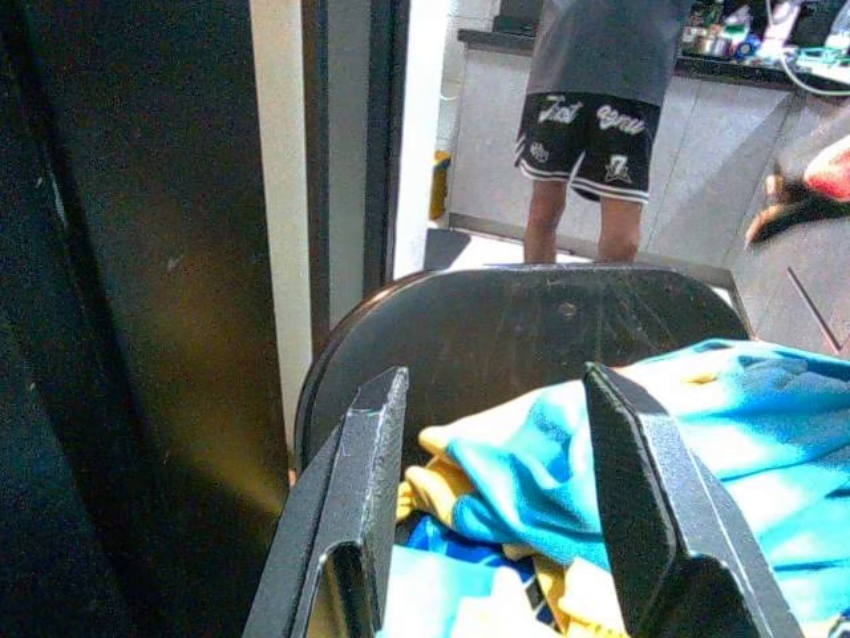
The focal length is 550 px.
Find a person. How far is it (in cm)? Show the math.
Pixel: (586, 120)
Edges: (522, 112), (653, 141)
Size in pixels = sqrt((653 - 522)^2 + (141 - 112)^2) = 134 px
Physical size ≈ 27.8 cm
Depth = focal length * physical size / size in pixels = 550 * 27.8 / 134 = 114.1 cm
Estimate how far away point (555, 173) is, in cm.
117.5
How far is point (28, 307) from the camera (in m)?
0.144
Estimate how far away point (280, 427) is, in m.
0.327
